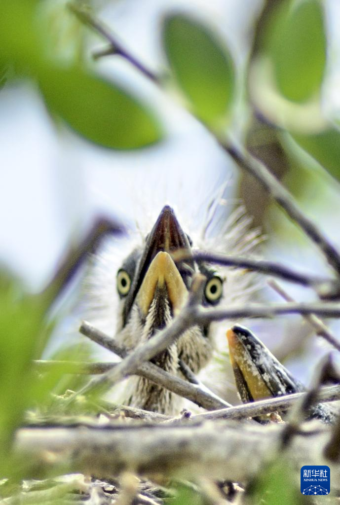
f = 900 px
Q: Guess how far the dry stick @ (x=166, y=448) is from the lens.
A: approximately 11.9 inches
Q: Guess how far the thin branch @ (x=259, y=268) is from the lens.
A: approximately 12.8 inches
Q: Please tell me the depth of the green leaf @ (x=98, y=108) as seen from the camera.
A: approximately 11.4 inches
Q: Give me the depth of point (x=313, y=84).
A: approximately 11.7 inches
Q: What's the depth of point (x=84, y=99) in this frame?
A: approximately 11.3 inches
